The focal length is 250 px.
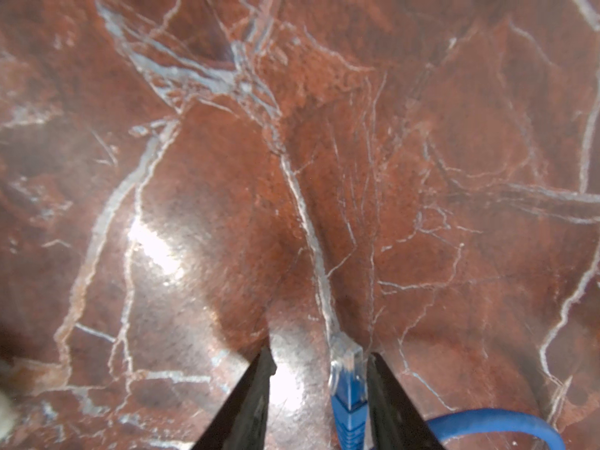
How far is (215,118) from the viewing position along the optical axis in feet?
0.247

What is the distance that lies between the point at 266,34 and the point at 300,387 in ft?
0.379

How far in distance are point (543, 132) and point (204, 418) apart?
0.160 metres

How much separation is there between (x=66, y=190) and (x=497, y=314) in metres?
0.158

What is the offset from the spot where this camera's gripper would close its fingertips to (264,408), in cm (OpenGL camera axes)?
(-1.8, -0.8, 0.7)

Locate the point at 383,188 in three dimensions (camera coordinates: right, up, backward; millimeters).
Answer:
(29, 11, -83)

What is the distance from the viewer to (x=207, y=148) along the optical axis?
77mm

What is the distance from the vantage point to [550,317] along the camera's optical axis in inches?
4.02

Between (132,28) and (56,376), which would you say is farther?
(56,376)

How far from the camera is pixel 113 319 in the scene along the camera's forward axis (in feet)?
0.294

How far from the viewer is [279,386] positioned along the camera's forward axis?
4.00 inches

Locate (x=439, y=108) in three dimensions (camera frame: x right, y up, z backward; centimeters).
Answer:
(4.5, 3.5, -7.8)

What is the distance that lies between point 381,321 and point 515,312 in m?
0.059

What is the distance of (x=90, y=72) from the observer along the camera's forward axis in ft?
0.232

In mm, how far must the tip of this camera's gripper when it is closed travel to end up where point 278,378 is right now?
17

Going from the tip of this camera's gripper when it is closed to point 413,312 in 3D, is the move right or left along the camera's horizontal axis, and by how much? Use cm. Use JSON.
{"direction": "right", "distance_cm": 3.9}

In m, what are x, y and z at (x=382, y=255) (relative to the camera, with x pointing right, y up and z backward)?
(0.030, -0.010, -0.090)

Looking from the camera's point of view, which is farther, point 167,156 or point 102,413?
point 102,413

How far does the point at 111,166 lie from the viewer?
0.253 feet

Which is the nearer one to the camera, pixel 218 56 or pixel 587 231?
pixel 218 56

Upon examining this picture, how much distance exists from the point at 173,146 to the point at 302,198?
40 millimetres

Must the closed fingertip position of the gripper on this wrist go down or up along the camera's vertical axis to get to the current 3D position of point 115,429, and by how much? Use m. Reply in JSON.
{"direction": "down", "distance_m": 0.022}

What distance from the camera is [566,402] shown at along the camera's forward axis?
0.382ft

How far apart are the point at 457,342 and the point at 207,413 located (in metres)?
0.105

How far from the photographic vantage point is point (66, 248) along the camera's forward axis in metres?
0.082
